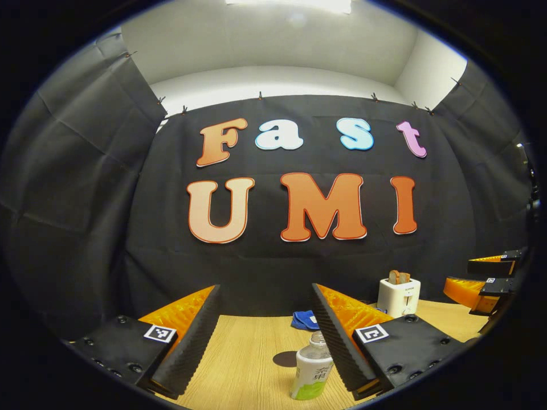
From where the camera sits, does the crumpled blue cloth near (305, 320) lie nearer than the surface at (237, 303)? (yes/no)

Yes.

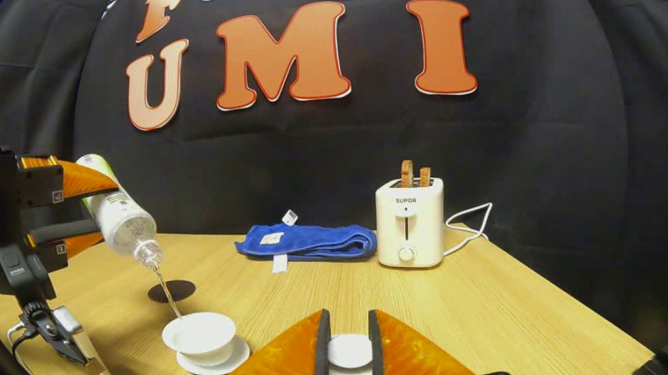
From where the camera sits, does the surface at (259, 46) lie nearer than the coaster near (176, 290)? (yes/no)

No.

